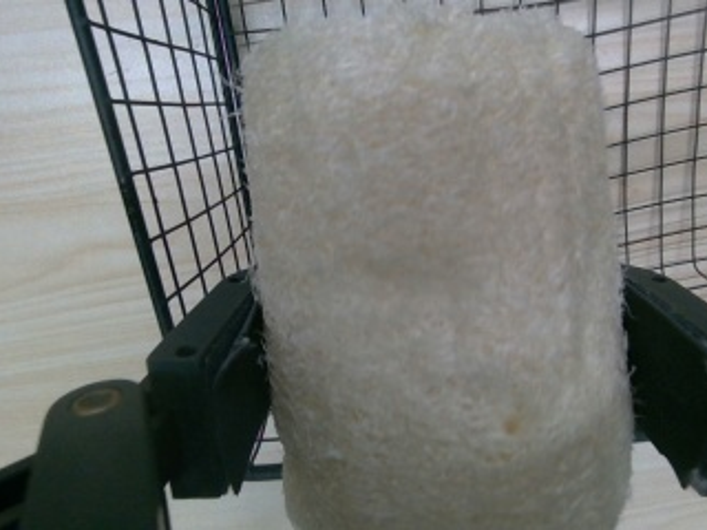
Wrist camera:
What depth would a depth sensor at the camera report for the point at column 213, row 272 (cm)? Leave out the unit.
18.6
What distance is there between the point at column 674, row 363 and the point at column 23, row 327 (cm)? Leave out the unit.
21.6
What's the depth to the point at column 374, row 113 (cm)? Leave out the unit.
6.1
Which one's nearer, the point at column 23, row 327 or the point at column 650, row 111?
point at column 650, row 111
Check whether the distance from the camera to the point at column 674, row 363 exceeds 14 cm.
No.
